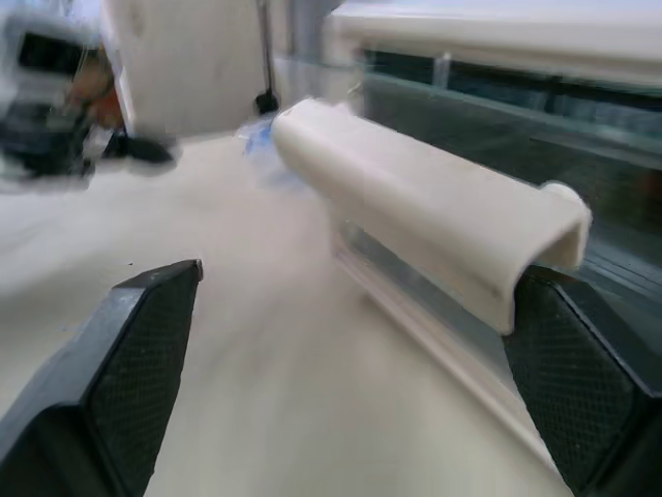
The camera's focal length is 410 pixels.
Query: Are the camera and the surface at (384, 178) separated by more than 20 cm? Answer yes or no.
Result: no
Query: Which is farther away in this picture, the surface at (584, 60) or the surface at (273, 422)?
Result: the surface at (273, 422)
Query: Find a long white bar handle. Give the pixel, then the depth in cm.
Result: (414, 212), 10.3 cm
